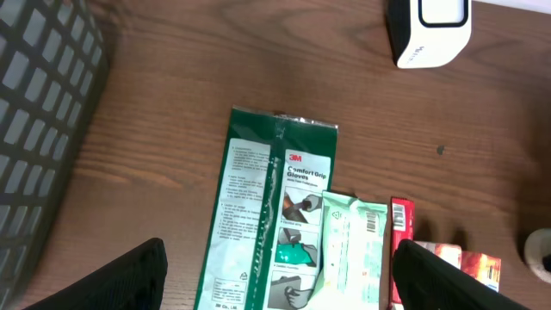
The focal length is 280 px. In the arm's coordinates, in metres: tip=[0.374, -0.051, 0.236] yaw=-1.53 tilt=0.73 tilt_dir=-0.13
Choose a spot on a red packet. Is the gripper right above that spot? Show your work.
Red packet: pixel (402, 205)
Where the gripper would land: (245, 237)
Offset right in the image ≈ 0.198 m
Offset up in the image ≈ 0.040 m
Image right, in the arm's axes = (cos(yaw), sin(yaw)) = (cos(-1.53), sin(-1.53)) = (0.041, -0.999)
Image up, in the arm's axes = (-sin(yaw), cos(yaw)) = (0.999, 0.041)
Move = offset right × image right + offset up × image up = 0.198 × (0.041, -0.999) + 0.040 × (0.999, 0.041) = (0.048, -0.196) m
Target = tip + move = (0.374, -0.051) + (0.048, -0.196) = (0.422, -0.247) m
Length of the move = √(0.048² + (-0.196)²) = 0.202 m
Lined up (within 0.02 m)? 0.202 ≥ 0.02, so no
